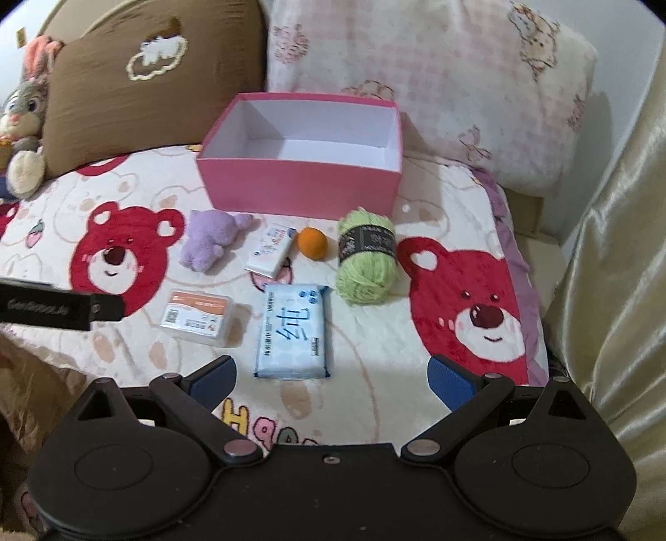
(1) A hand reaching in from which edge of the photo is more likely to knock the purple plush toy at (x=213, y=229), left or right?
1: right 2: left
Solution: 2
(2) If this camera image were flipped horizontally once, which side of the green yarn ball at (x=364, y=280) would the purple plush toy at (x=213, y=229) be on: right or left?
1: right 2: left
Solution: 1
